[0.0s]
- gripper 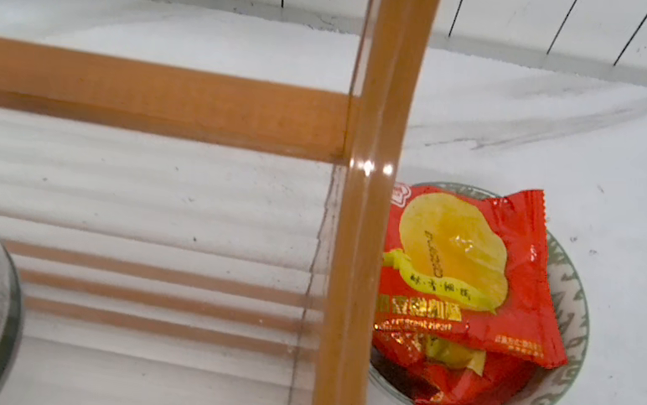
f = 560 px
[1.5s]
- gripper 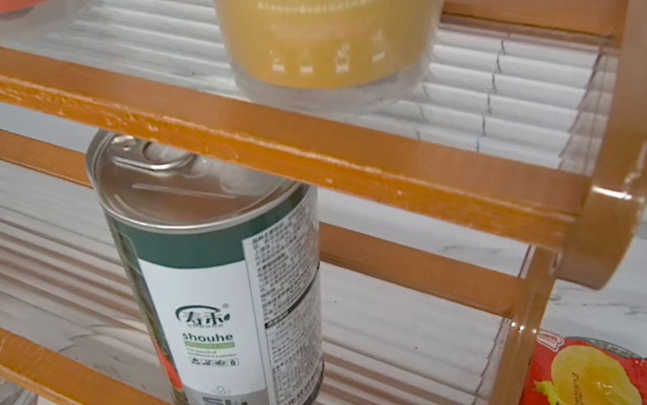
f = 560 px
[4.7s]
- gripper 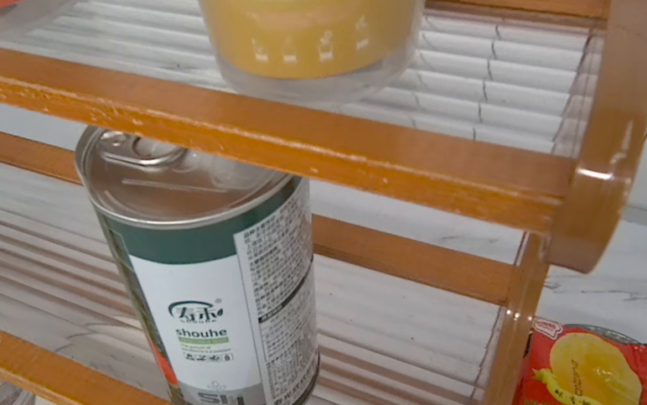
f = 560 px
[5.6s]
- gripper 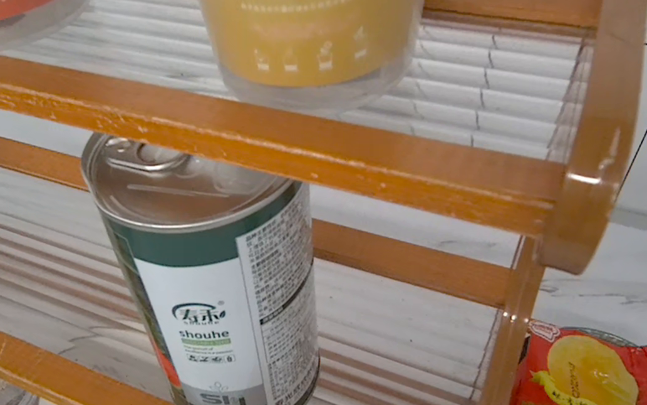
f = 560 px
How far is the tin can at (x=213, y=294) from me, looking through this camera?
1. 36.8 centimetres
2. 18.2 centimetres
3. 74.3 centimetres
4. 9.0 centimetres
2
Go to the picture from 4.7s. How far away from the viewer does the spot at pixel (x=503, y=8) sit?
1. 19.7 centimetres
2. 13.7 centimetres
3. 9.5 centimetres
1
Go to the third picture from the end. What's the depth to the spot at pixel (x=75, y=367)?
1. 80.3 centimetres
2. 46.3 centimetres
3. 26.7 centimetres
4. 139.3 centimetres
3
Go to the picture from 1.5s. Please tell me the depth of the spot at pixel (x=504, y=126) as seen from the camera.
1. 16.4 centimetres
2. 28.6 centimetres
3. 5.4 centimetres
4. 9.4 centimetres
1
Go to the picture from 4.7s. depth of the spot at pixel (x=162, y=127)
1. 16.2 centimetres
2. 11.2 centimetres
1
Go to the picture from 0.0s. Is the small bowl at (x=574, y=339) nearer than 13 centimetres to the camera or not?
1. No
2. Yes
1
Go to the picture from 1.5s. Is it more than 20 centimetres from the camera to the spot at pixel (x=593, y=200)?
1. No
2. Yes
1
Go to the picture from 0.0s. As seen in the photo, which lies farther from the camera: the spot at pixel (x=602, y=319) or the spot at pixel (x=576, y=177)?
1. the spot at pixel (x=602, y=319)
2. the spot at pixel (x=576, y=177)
2
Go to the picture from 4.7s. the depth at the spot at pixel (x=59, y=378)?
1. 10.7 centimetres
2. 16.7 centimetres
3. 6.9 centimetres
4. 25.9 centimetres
4
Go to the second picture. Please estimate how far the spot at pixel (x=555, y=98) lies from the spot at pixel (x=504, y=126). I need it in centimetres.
2.0 centimetres
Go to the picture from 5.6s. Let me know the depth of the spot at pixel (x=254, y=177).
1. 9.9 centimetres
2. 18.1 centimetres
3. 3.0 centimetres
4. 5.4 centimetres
2
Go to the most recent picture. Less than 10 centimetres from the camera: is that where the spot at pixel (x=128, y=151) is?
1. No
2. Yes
1
